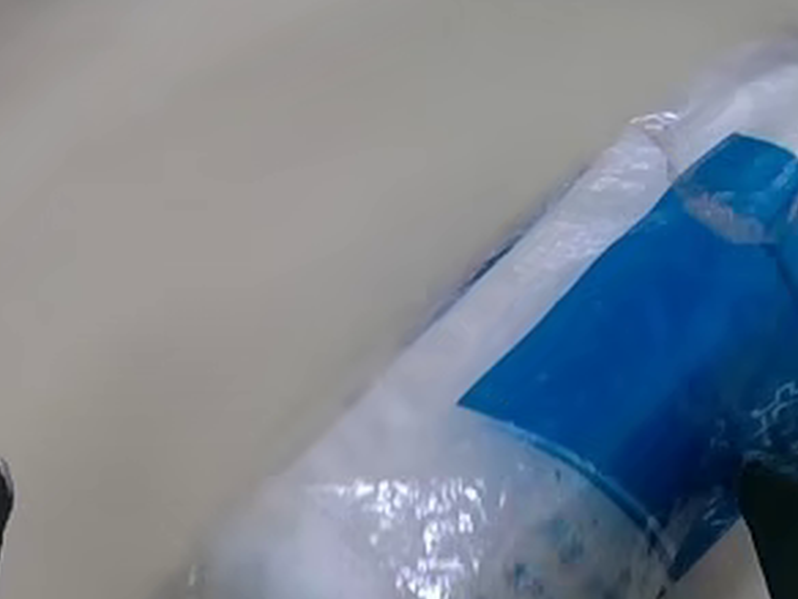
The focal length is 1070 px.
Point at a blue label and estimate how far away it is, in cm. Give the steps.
Pixel: (717, 337)
Endpoints: (602, 255), (793, 447)
Span in the image = √((793 - 602)² + (447 - 255)²) = 271 px
Real span ≈ 2.8 cm
Depth = focal length · real span / span in the image = 1070 · 2.8 / 271 = 11.1 cm
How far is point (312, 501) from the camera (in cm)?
10.3
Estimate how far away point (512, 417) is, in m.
0.10
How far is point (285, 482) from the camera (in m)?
0.11
